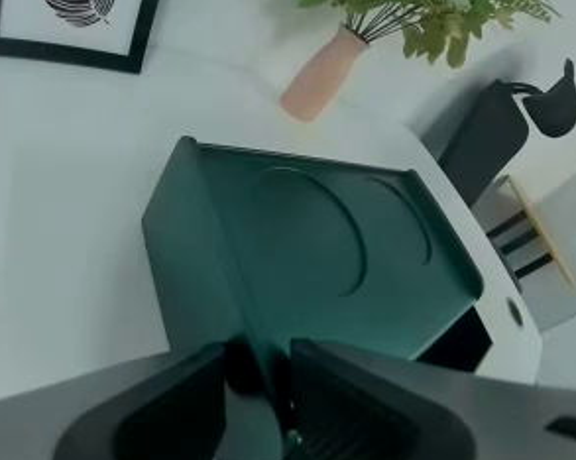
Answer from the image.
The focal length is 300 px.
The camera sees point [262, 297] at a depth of 131 mm.
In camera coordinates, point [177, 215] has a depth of 129 mm.
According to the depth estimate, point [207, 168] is 142 mm from the camera.
